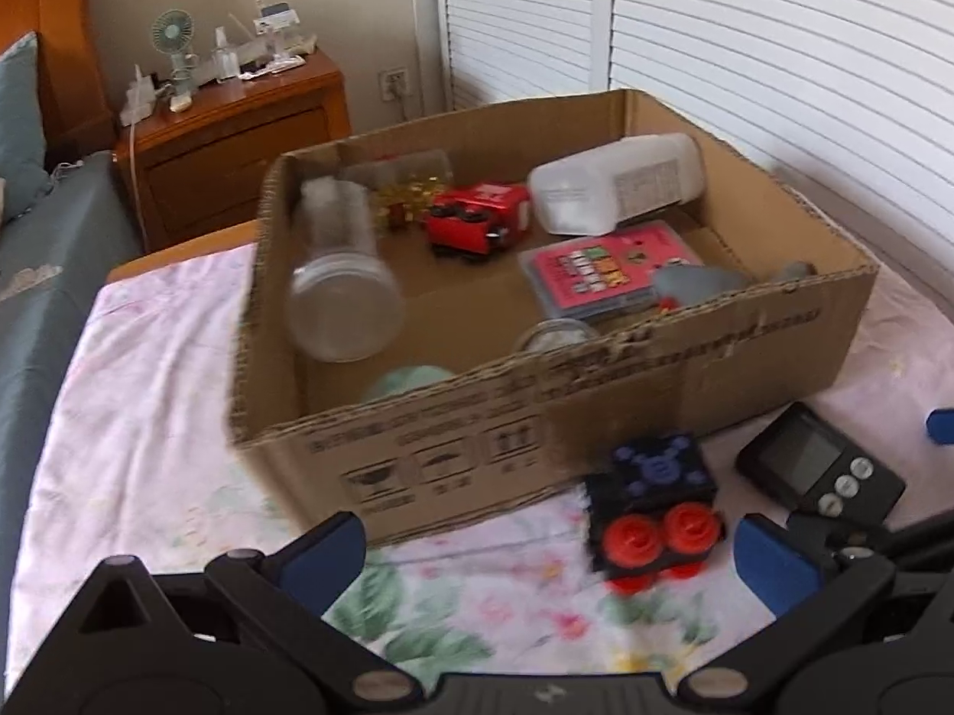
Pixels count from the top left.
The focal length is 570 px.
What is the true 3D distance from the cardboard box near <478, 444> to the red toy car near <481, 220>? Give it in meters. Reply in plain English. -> The real-world distance between the cardboard box near <478, 444> and the red toy car near <481, 220> is approximately 0.16 meters.
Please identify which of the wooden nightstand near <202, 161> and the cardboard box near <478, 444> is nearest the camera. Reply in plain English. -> Of the wooden nightstand near <202, 161> and the cardboard box near <478, 444>, the camera is closer to the cardboard box.
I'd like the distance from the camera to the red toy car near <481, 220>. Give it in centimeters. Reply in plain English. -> The distance between the lens and the red toy car near <481, 220> is 30 centimeters.
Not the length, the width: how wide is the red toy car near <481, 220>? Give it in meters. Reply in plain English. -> Side to side, the width of the red toy car near <481, 220> is about 0.06 meters.
